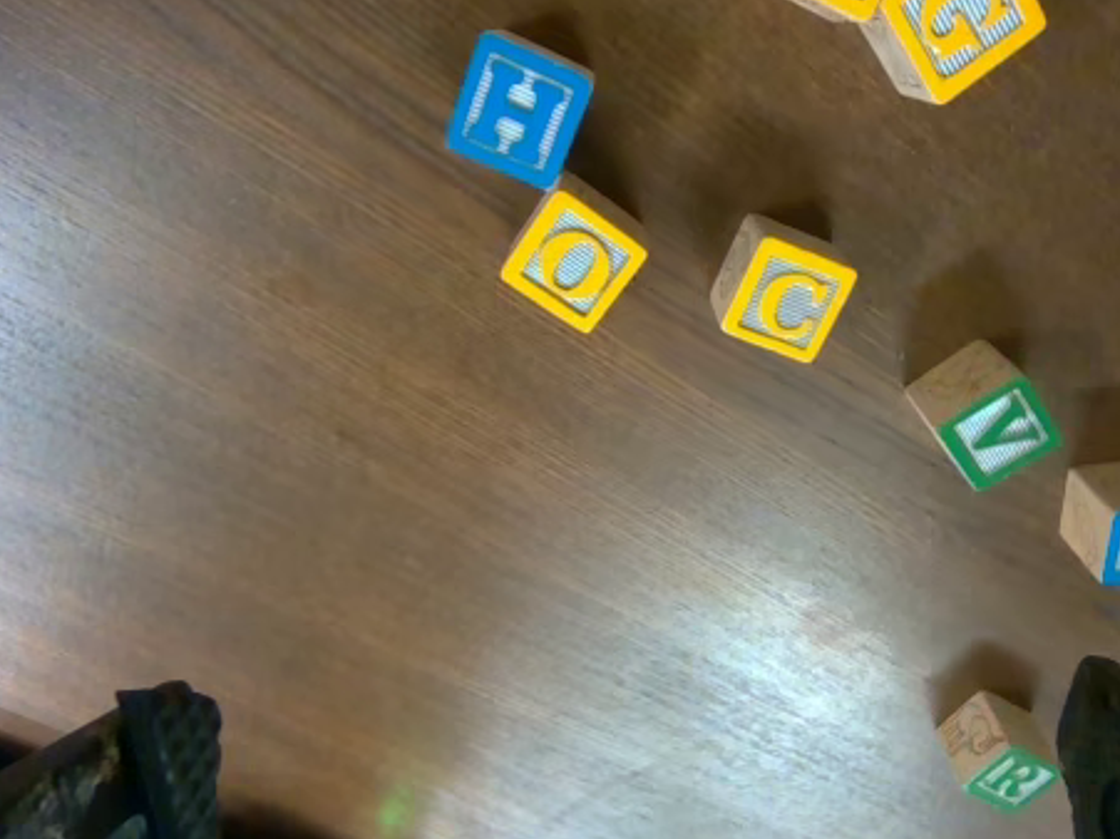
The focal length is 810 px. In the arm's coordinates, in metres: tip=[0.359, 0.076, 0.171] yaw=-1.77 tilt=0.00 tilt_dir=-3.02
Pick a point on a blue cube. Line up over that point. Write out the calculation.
Blue cube: at (527, 88)
Spot straight below the gripper: (613, 293)
Error right in the image: about -0.022 m
Error up in the image: about 0.062 m
Image right, in the arm's axes = (cos(yaw), sin(yaw)) = (cos(-1.77), sin(-1.77)) = (-0.198, -0.980)
Image up, in the arm's axes = (-sin(yaw), cos(yaw)) = (0.980, -0.198)
Move = error right * image right + error up * image up = -0.022 * (-0.198, -0.980) + 0.062 * (0.980, -0.198) = (0.065, 0.009) m
New position = tip + move = (0.359, 0.076) + (0.065, 0.009) = (0.424, 0.085) m
Length of the move = sqrt(0.065^2 + 0.009^2) = 0.066 m
Lined up before moving (within 0.02 m)? 0.066 >= 0.02, so no
